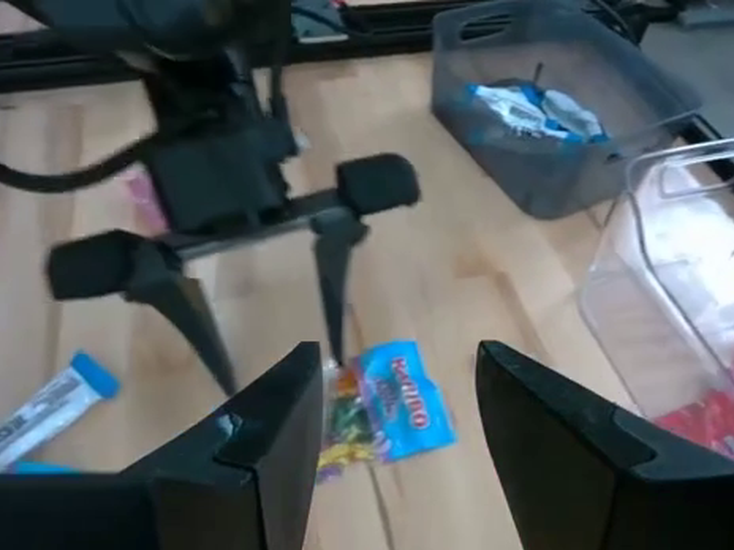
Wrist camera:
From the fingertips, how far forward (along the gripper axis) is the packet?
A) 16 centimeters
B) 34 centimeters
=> A
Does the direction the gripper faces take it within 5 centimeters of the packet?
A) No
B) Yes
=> A
